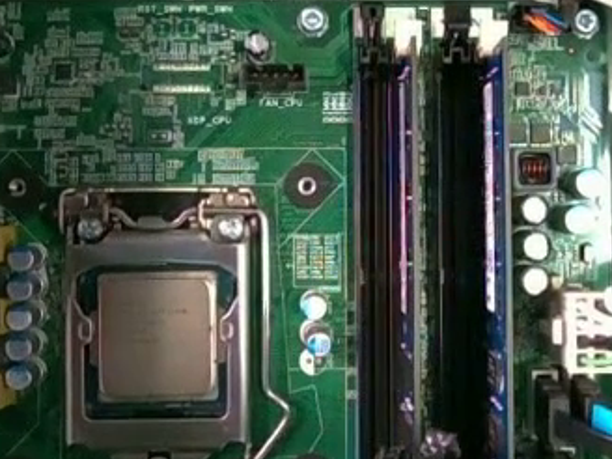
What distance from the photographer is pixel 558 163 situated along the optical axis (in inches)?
7.45

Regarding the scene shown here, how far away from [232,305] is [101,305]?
3.3 cm

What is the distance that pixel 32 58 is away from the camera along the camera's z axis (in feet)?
0.647

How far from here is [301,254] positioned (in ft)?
0.636

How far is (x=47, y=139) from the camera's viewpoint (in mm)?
197

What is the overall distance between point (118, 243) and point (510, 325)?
99 mm

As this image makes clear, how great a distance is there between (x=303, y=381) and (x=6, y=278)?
80 millimetres

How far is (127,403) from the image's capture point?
0.192 metres

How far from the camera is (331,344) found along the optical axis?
0.193 m

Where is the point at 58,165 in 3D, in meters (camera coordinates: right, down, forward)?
(-0.064, -0.017, 0.197)

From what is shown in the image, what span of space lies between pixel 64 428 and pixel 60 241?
0.048m

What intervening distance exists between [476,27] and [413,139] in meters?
0.035

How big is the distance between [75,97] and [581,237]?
13.6 centimetres

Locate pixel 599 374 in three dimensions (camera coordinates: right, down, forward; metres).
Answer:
(0.073, 0.036, 0.180)

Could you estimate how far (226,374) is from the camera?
0.190 meters

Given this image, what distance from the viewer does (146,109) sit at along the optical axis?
0.643ft

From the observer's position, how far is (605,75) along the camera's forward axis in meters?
0.190

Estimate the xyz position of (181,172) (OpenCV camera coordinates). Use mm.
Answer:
(-32, -15, 196)
